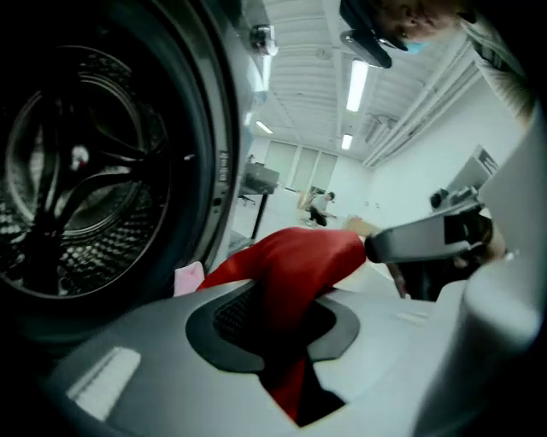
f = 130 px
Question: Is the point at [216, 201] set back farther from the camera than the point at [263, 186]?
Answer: No

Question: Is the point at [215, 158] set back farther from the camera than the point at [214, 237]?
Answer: No

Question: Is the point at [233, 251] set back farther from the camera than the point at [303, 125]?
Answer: No

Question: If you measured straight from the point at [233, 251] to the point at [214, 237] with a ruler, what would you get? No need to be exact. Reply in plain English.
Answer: Approximately 515 millimeters.

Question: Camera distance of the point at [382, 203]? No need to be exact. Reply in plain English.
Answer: Around 2511 millimeters.

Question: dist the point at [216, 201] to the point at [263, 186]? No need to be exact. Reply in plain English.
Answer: They're about 483 millimeters apart.

